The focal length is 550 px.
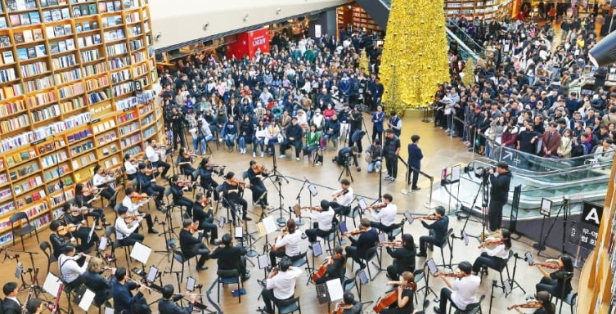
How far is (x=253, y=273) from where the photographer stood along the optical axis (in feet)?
30.2

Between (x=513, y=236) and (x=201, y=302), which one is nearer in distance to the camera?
(x=201, y=302)

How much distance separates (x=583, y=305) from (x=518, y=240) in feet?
13.6

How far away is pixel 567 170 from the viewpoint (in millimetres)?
9683

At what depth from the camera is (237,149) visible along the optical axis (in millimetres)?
15231

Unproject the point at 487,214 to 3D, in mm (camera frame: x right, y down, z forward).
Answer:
(3283, 1062, 10166)

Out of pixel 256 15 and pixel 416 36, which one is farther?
pixel 256 15

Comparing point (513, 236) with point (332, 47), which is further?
point (332, 47)

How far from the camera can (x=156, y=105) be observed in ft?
46.2

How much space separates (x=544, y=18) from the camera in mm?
33101

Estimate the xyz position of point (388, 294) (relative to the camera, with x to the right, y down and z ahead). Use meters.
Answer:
(1.06, 1.81, 7.17)

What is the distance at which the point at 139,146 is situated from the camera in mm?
13529

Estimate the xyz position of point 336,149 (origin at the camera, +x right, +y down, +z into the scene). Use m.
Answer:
(0.76, -0.20, 14.88)

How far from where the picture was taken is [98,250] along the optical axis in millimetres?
9711

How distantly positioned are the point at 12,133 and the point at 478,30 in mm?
20567

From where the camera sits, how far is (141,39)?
13.2 meters

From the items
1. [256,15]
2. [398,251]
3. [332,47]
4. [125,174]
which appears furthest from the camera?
[332,47]

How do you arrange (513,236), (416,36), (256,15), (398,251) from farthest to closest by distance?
(256,15)
(416,36)
(513,236)
(398,251)

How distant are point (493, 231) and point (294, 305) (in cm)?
416

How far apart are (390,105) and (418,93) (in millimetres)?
878

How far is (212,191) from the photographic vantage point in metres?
11.5

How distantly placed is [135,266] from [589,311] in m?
7.22

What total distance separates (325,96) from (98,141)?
263 inches
